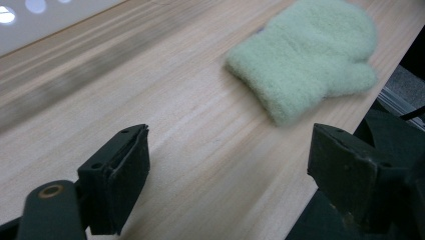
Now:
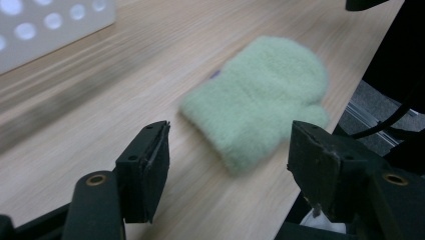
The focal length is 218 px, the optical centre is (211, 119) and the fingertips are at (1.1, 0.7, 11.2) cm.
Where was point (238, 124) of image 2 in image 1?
[285, 74]
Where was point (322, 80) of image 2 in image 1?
[371, 37]
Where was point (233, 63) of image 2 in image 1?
[277, 19]
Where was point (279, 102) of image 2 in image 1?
[325, 57]
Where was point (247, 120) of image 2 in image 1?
[293, 71]
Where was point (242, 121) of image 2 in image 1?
[288, 72]
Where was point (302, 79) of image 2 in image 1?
[349, 35]
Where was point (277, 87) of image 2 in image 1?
[323, 42]
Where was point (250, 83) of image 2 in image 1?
[295, 38]
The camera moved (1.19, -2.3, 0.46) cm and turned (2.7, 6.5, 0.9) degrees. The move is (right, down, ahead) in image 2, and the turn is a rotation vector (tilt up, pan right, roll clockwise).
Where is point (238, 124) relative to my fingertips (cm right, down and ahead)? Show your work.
In image 1: (285, 74)
Lens distortion: small
Corrected for the turn = (285, 74) rotated by (-2.7, -6.5, -0.9) degrees = (257, 85)
Shift in y = 85 - 124 = -39 px
Pixels from centre = 85 - 119 = -34 px
Depth = (focal length × move down - pixels from centre × move ahead) / shift = (218 × (-2.3) - (-34) × 0.46) / (-39) = (-501.4 - (-15.64)) / (-39) = -485.76 / (-39) = 12.5 cm
Right of the camera = (x - centre x) × depth / focal length = (238 - 211) × 12.5 / 218 = 1.5 cm
Down from the camera = (y - centre y) × depth / focal length = (124 - 119) × 12.5 / 218 = 0.3 cm
From the fingertips = (right, down, depth) - fingertips = (1.5, 0.3, 12.5) - (1.1, 0.7, 11.2) = (0.4, -0.4, 1.3) cm
Is that point where the fingertips would close? maybe
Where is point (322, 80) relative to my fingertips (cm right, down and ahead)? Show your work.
In image 1: (371, 37)
Lens distortion: small
Corrected for the turn = (371, 37) rotated by (-2.7, -6.5, -0.9) degrees = (333, 52)
Shift in y = 52 - 80 = -28 px
Pixels from centre = 52 - 119 = -67 px
Depth = (focal length × move down - pixels from centre × move ahead) / shift = (218 × (-2.3) - (-67) × 0.46) / (-28) = (-501.4 - (-30.82)) / (-28) = -470.58 / (-28) = 16.8 cm
Right of the camera = (x - centre x) × depth / focal length = (322 - 211) × 16.8 / 218 = 8.6 cm
Down from the camera = (y - centre y) × depth / focal length = (80 - 119) × 16.8 / 218 = -3.0 cm
From the fingertips = (right, down, depth) - fingertips = (8.6, -3.0, 16.8) - (1.1, 0.7, 11.2) = (7.5, -3.7, 5.6) cm
Is that point where the fingertips would close? no
